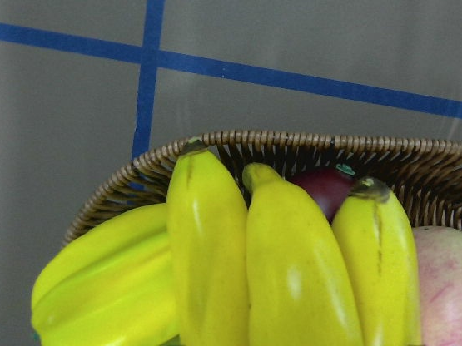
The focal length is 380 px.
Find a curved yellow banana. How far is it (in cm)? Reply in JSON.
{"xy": [302, 299], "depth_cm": 11.8}
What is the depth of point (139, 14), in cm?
21.6
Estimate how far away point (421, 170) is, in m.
0.21
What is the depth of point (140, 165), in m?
0.20
